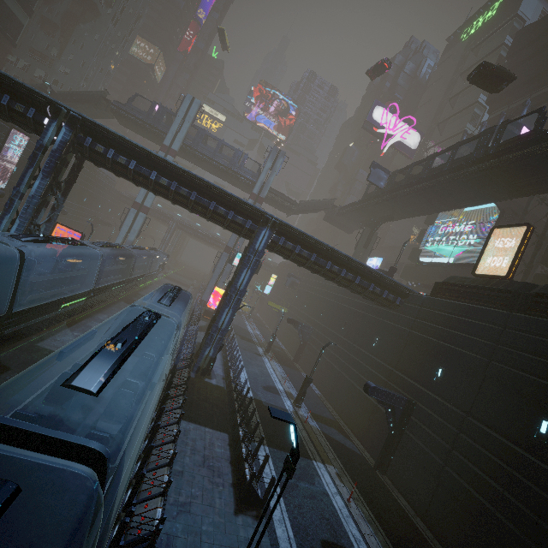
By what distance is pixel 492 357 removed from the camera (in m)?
14.5

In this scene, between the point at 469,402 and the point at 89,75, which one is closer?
the point at 469,402

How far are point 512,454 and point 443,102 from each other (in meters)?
70.8

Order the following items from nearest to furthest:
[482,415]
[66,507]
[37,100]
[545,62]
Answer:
[66,507], [482,415], [37,100], [545,62]

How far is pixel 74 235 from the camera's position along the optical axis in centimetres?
5144

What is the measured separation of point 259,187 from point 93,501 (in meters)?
41.8

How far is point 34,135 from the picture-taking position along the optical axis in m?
31.9

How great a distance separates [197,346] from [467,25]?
93.2m

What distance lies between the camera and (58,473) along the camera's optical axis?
3.46 metres

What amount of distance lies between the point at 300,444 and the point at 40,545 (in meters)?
15.0

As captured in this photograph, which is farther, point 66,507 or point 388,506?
point 388,506

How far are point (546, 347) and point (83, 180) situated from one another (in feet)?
193

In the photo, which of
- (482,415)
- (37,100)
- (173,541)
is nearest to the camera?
(173,541)

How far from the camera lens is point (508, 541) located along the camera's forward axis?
11.0 meters

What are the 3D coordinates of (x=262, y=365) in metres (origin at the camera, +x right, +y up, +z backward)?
(-1.17, -9.19, -27.62)

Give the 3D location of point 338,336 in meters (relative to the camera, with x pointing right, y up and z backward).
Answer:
(6.79, -6.61, -28.78)

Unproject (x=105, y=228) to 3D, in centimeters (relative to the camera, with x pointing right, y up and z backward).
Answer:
(-3871, 1054, -6303)

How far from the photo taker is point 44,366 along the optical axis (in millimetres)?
14375

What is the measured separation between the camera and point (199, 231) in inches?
2596

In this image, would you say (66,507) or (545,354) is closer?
(66,507)

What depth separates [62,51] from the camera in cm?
5769

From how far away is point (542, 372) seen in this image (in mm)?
12375

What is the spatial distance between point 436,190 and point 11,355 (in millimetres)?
34807
